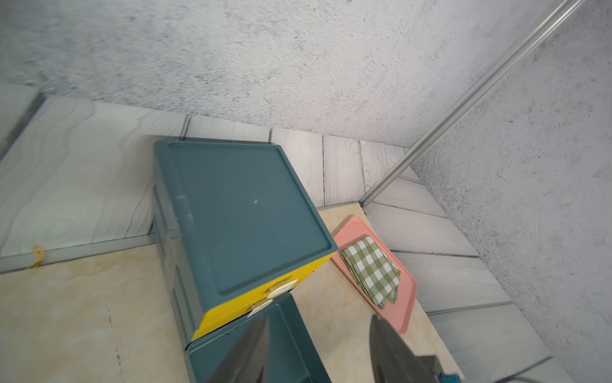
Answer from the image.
> hey which is further back, the surface at x=374, y=292 or the surface at x=80, y=33
The surface at x=374, y=292.
> So how much further back is the surface at x=551, y=208 than the surface at x=328, y=101, then? Report lengths in centimeters.
9.9 cm.
> How far does the camera sit from the surface at x=405, y=121? Report lengths in centimeters.
55.4 cm.
> Work out how far the surface at x=137, y=183 is from the camera's viewpoint. Report lengths in centimeters.
30.9 cm.
